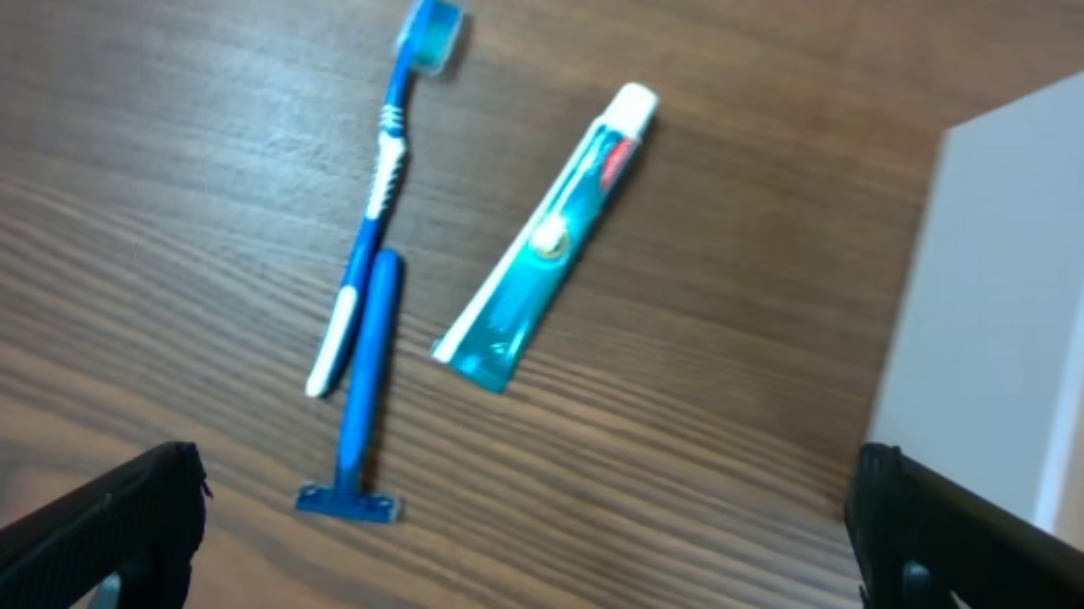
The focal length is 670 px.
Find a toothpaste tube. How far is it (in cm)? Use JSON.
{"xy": [480, 347], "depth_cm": 28.5}
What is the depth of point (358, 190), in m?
0.299
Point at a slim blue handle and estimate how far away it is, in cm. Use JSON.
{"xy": [385, 287], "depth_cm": 28.4}
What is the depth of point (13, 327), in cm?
29.2
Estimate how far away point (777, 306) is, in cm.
29.4
